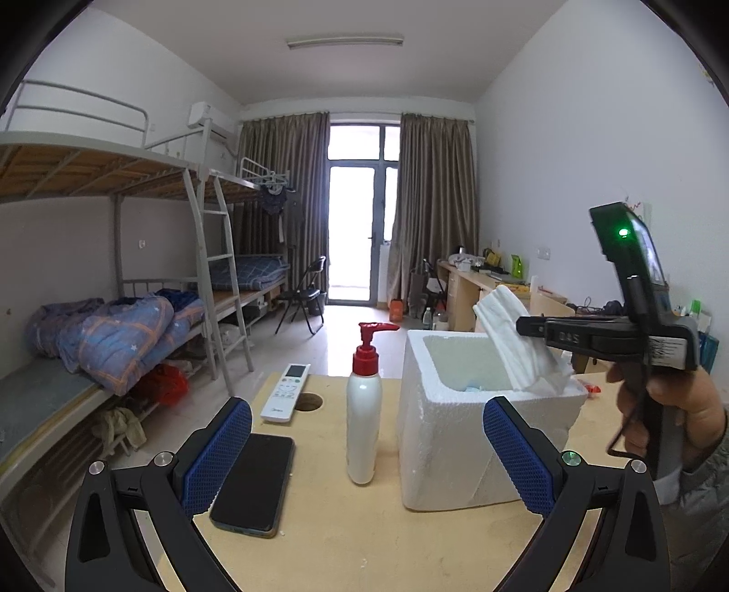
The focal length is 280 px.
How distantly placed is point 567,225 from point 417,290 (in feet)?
6.604

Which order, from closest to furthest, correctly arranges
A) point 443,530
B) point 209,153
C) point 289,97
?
1. point 443,530
2. point 209,153
3. point 289,97

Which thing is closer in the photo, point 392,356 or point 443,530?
point 443,530

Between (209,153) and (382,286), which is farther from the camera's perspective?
(382,286)

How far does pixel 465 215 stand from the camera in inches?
133.41

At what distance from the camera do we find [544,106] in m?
1.483

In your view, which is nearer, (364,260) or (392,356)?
(392,356)

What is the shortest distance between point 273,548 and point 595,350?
32.6 centimetres

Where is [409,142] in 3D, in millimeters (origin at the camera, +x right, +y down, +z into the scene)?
(566, -2320, 3178)

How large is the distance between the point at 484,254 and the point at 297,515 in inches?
123.38

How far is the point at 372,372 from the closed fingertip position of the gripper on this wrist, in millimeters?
153

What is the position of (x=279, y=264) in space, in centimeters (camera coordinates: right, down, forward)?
(-109.2, -65.3, 334.6)

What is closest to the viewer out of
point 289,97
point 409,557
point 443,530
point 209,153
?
point 409,557

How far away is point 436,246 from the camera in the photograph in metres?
3.555

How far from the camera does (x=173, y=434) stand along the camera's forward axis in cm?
118.8

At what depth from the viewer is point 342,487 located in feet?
0.977

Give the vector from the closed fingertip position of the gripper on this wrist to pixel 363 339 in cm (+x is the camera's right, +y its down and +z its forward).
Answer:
(-0.3, -1.2, 14.9)

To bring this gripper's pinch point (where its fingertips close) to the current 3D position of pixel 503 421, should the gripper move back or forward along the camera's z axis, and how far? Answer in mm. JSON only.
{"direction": "back", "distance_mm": 40}

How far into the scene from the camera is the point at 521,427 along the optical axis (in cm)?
8.3

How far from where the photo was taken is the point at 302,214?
3451mm

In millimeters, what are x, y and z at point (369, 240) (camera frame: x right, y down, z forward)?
(42, -1053, 3776)

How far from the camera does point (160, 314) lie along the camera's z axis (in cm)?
112.6

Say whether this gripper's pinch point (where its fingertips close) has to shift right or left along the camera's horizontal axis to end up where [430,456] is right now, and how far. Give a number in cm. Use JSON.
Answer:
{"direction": "right", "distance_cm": 5.9}

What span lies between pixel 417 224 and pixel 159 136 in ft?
10.655

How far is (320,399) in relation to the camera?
1.597 ft

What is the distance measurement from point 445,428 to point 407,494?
107mm

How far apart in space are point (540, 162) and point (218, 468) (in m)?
2.658
